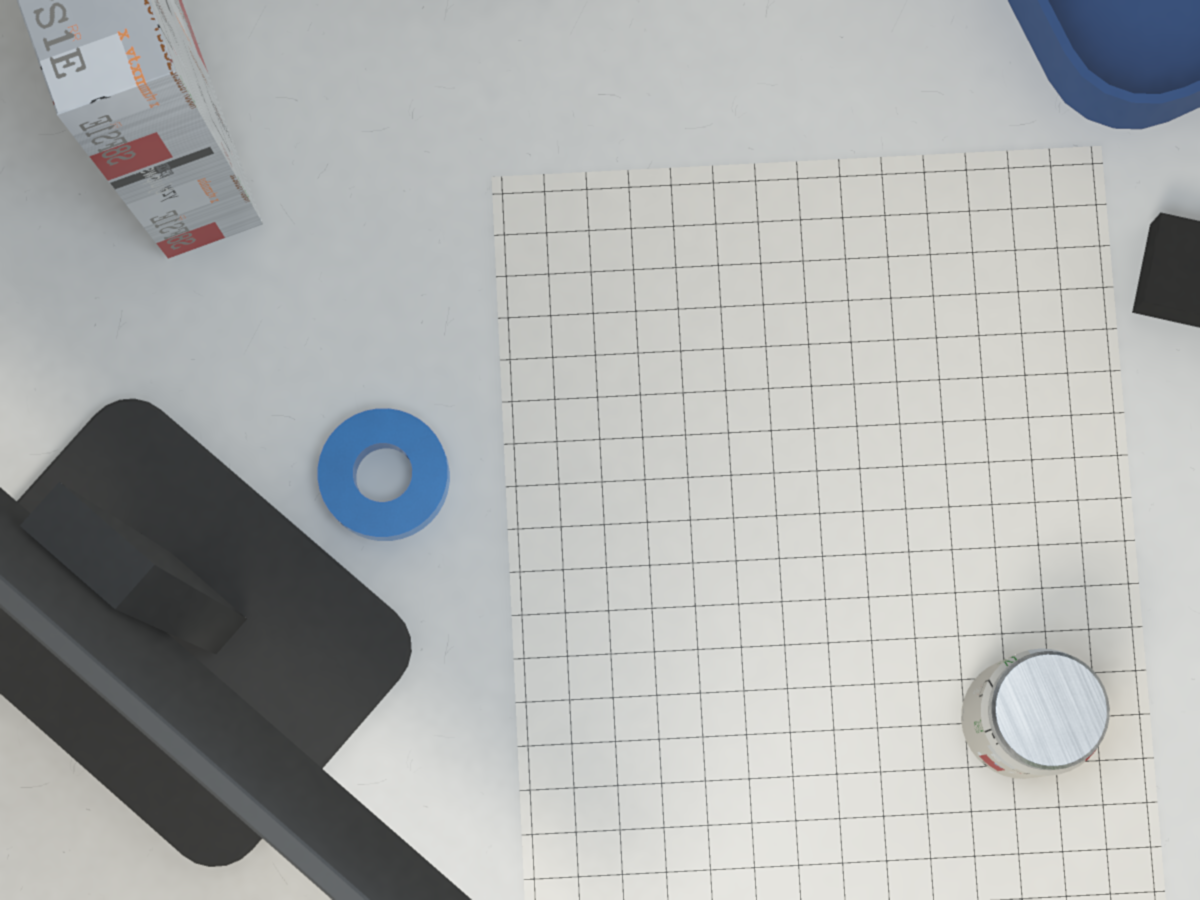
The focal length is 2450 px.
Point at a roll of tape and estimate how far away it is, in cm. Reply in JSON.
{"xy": [367, 440], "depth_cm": 131.4}
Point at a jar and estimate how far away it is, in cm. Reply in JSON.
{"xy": [1035, 714], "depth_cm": 121.3}
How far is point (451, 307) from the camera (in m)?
1.34
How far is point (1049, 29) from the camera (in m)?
1.32
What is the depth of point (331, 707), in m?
1.30
